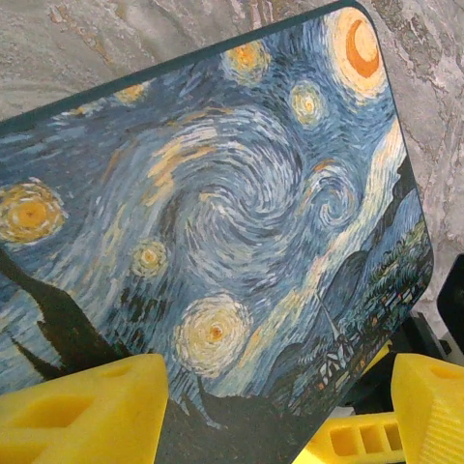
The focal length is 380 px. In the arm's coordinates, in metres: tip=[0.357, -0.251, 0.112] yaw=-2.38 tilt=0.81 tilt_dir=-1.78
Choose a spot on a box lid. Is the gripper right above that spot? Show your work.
Box lid: pixel (220, 193)
Spot straight below the gripper: (229, 352)
Gap right in the image ~ -0.005 m
Gap up in the image ~ 0.044 m
Image right, in the arm's axes = (cos(yaw), sin(yaw)) = (cos(-2.38), sin(-2.38)) = (-0.724, -0.690)
Image up, in the arm's axes = (-sin(yaw), cos(yaw)) = (0.690, -0.724)
Move = gap right * image right + gap up * image up = -0.005 * (-0.724, -0.690) + 0.044 * (0.690, -0.724) = (0.034, -0.028) m
Goal = tip + move = (0.357, -0.251) + (0.034, -0.028) = (0.391, -0.279) m
Distance to move = sqrt(0.034**2 + (-0.028)**2) = 0.044 m
Lined up (within 0.02 m)? 0.044 >= 0.02, so no
